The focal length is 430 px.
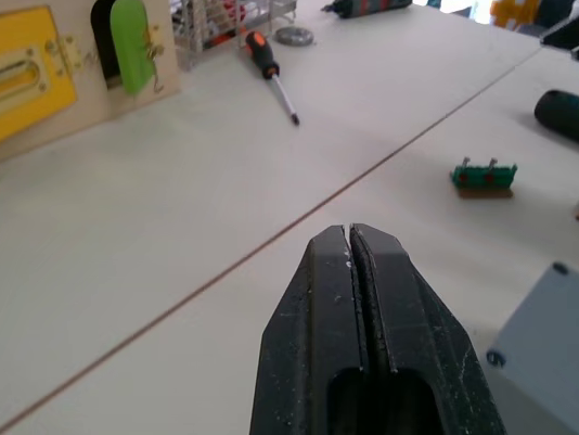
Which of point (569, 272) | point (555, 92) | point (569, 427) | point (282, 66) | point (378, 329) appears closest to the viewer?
point (378, 329)

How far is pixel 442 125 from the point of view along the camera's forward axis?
387 millimetres

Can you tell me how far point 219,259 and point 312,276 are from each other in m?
0.191

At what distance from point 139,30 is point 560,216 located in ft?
1.147

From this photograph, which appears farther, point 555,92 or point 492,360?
point 555,92

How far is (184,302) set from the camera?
0.774ft

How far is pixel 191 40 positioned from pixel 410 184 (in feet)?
0.908

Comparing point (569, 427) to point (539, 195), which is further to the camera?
point (539, 195)

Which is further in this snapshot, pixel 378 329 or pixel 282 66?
pixel 282 66

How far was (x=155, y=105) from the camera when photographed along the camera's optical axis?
0.393 meters

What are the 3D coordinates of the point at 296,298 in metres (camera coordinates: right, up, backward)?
(0.001, -0.014, -0.073)

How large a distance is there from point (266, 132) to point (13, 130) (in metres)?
0.183

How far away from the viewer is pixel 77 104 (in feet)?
1.096

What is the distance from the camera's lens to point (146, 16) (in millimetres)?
343

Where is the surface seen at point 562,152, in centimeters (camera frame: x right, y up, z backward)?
(23.9, 5.7, -36.2)

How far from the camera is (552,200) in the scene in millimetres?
311

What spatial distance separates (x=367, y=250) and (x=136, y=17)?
1.083ft

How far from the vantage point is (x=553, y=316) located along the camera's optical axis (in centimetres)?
17.0

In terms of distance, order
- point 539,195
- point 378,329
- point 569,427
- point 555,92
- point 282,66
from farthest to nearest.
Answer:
point 282,66 → point 555,92 → point 539,195 → point 569,427 → point 378,329

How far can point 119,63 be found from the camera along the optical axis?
1.109 ft

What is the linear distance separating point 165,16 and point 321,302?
36.0 cm

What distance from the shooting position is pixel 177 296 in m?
0.238

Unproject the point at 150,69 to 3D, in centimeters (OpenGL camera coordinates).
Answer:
(-11.9, 12.6, -36.5)
